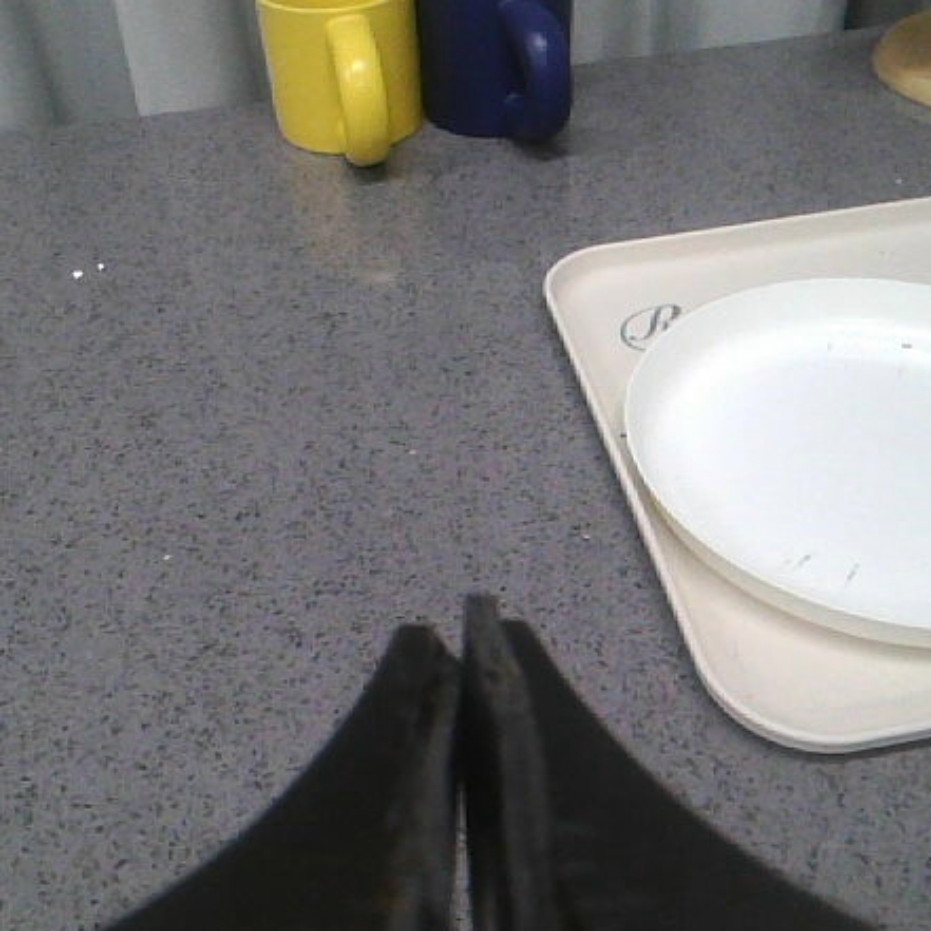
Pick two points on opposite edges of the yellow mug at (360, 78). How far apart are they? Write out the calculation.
Real size ~ 8.2 cm
Edges: (272, 84), (419, 75)
Size in the image = sqrt((419 - 272)**2 + (84 - 75)**2) = 147 px
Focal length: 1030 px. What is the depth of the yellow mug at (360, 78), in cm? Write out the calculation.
Depth = focal length * real size / size in the image = 1030 * 8.2 / 147 = 57.5 cm
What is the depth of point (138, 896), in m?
0.28
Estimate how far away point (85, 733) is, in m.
0.31
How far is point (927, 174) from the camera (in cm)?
53.7
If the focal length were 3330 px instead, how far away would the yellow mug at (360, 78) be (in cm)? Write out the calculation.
Depth = focal length * real size / size in the image = 3330 * 8.2 / 147 = 185.8 cm
